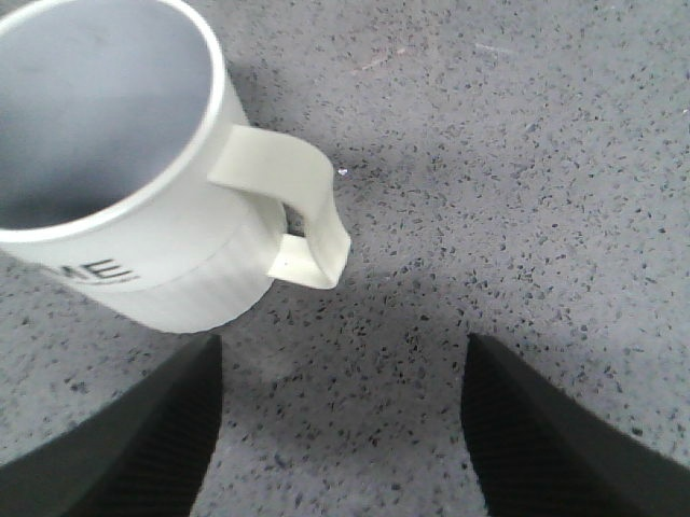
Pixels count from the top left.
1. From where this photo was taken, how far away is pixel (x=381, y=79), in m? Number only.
0.250
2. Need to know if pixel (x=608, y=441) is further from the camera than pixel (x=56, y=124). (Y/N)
N
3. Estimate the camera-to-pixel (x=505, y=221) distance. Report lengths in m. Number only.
0.213
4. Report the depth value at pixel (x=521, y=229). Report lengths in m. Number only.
0.211
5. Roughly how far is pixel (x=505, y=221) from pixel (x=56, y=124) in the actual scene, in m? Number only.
0.167
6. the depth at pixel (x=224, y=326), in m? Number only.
0.210
